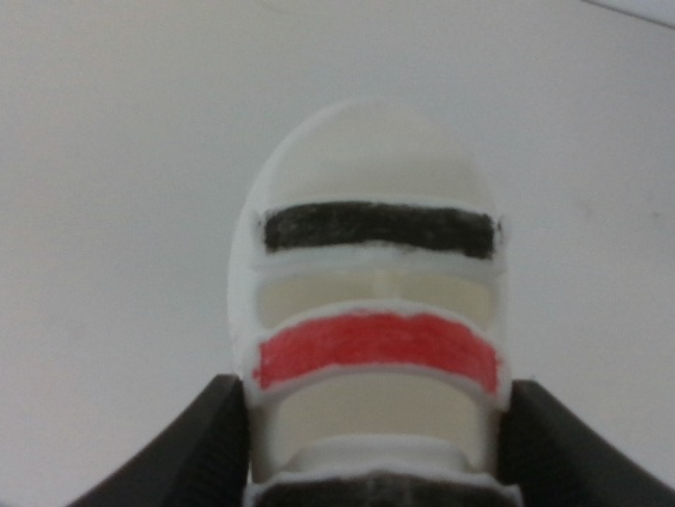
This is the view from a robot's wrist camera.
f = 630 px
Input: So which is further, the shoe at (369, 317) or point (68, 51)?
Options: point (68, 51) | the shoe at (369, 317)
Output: point (68, 51)
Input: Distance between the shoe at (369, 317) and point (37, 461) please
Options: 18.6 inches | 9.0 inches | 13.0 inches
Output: 9.0 inches
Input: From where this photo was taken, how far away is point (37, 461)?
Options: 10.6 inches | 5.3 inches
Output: 10.6 inches
